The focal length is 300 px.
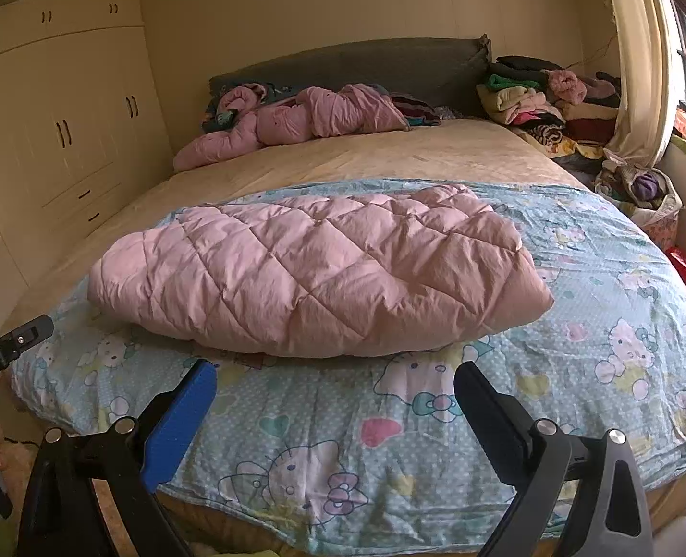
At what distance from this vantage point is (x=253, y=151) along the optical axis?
149.0 centimetres

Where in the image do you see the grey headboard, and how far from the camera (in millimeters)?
[362, 65], 1662 millimeters

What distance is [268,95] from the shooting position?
5.011ft

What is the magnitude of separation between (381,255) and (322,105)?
130.5 cm

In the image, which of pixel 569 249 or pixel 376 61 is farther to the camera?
pixel 376 61

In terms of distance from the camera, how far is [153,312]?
0.953 ft

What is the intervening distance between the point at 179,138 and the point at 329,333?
2998mm

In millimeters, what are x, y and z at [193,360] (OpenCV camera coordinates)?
(-184, 101, 320)

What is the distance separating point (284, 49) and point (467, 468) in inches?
101.68

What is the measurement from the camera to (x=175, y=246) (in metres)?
0.35

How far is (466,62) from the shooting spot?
4.857 ft

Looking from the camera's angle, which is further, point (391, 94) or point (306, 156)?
point (391, 94)

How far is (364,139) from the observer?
122.5cm

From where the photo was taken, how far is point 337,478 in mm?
204

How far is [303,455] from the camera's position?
0.22 meters

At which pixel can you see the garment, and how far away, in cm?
(319,264), 28.6 cm

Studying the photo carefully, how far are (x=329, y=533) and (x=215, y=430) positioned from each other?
0.495 feet

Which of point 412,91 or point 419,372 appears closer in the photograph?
point 419,372

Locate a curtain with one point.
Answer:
[636,72]

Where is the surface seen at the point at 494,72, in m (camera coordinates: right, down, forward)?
(0.916, -1.234, 1.269)

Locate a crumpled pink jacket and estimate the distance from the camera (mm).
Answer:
(300, 115), 1353 mm
